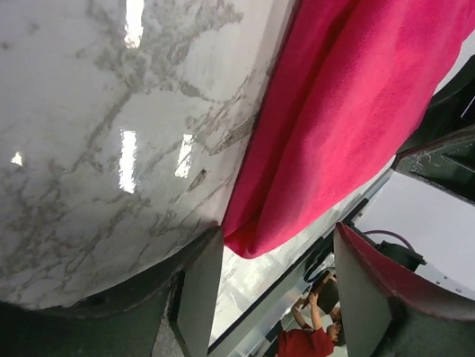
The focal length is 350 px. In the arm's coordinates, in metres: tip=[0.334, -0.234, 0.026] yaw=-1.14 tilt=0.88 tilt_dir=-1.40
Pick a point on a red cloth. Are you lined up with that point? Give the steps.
Red cloth: pixel (376, 37)
Going straight down, the gripper lands at: (274, 230)
Gap right in the picture ≈ 0.037 m
Gap up in the picture ≈ 0.076 m
Picture right, in the arm's axes = (cos(yaw), sin(yaw)) = (cos(-1.14), sin(-1.14)) = (0.418, -0.909)
Picture up, in the arm's axes = (-sin(yaw), cos(yaw)) = (0.909, 0.418)
Move = gap right * picture right + gap up * picture up = 0.037 * (0.418, -0.909) + 0.076 * (0.909, 0.418) = (0.085, -0.002) m
Goal = tip + move = (0.334, -0.234) + (0.085, -0.002) = (0.419, -0.236) m
Distance to move = sqrt(0.085^2 + (-0.002)^2) = 0.085 m
Lined up (within 0.02 m)? 0.085 >= 0.02, so no
